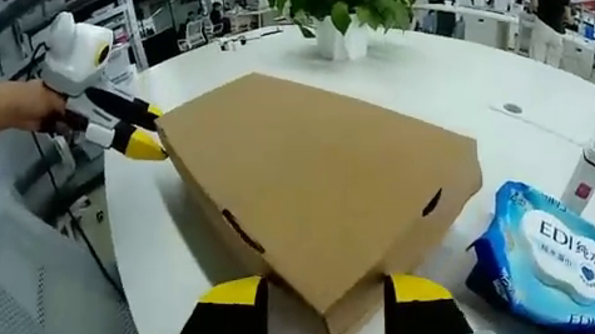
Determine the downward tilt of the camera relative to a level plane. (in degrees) 37
